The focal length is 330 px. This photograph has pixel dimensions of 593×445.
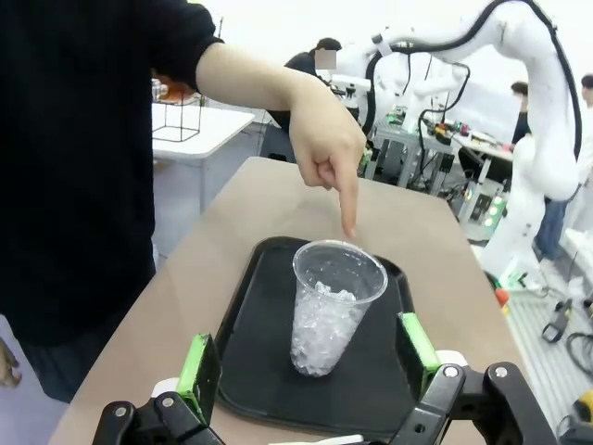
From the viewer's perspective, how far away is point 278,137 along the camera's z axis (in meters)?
2.438

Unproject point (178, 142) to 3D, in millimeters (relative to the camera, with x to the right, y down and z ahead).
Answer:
(-371, -292, 918)

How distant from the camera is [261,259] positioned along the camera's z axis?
548mm

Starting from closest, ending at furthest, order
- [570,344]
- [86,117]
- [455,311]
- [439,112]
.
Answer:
[86,117] < [455,311] < [570,344] < [439,112]

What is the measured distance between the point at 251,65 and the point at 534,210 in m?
0.748

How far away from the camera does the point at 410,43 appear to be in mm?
611

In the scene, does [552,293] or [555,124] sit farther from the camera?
[552,293]

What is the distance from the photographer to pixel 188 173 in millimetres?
2734

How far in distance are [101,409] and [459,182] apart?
294.9cm

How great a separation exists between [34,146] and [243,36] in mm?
3855

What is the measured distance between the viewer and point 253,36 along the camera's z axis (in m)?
3.345

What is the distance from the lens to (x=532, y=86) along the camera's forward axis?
59.0 cm

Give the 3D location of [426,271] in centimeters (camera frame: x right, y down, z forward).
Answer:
(23.7, 5.9, 61.0)

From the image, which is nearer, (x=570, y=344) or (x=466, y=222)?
(x=570, y=344)

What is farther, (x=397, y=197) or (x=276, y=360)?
(x=397, y=197)

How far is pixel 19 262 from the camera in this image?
0.991ft

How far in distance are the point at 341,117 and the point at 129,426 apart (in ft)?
1.142

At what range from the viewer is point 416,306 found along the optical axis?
0.521 meters

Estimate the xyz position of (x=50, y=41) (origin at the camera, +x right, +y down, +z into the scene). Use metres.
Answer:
(-0.265, -0.209, 0.230)

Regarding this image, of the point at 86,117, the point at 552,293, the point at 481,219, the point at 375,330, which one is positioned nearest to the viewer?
the point at 86,117

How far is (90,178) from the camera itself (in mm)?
357

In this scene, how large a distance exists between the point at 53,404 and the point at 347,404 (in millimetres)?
941

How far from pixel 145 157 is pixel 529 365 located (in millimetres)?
854
